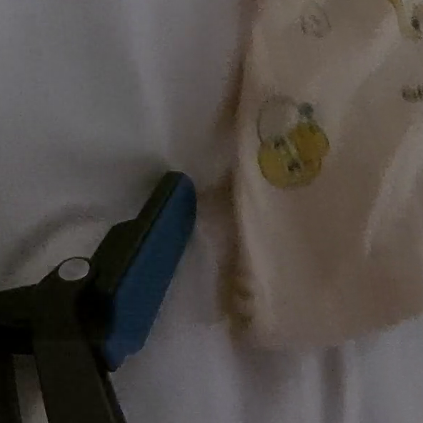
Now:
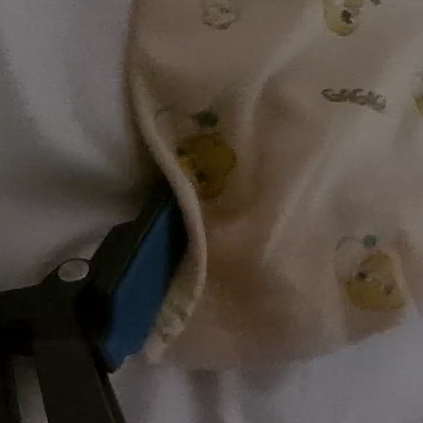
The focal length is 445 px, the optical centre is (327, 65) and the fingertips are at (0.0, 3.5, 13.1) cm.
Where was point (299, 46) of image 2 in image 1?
[381, 50]
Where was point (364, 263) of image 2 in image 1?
out of view
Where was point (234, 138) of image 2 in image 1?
[328, 132]
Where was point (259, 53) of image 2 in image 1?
[349, 57]
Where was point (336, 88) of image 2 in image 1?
[413, 85]
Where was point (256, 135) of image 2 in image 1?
[346, 129]
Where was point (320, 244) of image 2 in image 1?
[411, 220]
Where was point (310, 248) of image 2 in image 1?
[402, 224]
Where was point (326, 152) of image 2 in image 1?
[408, 142]
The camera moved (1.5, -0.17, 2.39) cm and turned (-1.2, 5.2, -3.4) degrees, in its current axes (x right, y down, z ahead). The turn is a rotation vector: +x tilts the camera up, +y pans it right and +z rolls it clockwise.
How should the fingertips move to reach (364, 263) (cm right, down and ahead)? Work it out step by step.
Same point in image 1: out of view, so can't triangulate
Depth by eye: about 12.8 cm
Right of the camera: about 1.1 cm
Down from the camera: about 6.1 cm
From the fingertips = (right, down, depth) - fingertips = (1.1, 6.1, 12.8) - (0.0, 3.5, 13.1) = (1.1, 2.6, -0.3) cm
Between the fingers? no
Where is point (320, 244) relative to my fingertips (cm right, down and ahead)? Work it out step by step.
Same point in image 1: (411, 220)
Lens distortion: too large to triangulate
Depth by eye: about 12.0 cm
Right of the camera: about -0.2 cm
Down from the camera: about 5.1 cm
From the fingertips = (right, down, depth) - fingertips = (-0.2, 5.1, 12.0) - (0.0, 3.5, 13.1) = (-0.2, 1.6, -1.1) cm
Between the fingers? maybe
